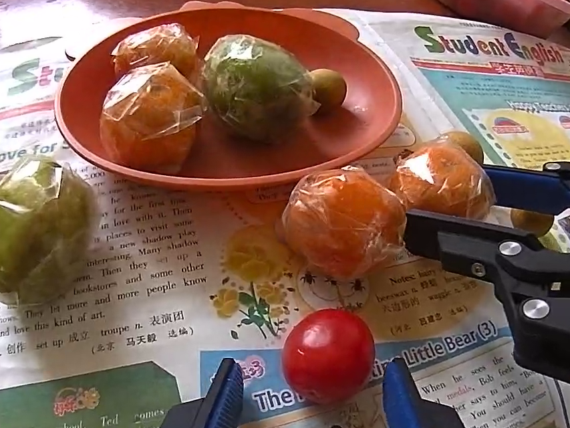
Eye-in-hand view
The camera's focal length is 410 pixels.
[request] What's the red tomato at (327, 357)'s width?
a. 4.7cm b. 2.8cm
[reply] b. 2.8cm
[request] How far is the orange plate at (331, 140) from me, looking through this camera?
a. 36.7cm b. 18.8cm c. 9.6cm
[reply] b. 18.8cm
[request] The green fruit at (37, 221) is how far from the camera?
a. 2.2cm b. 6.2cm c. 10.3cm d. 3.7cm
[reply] c. 10.3cm
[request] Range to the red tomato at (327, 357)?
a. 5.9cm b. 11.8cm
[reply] b. 11.8cm
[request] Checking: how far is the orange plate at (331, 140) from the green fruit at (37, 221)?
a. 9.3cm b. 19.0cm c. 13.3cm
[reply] c. 13.3cm
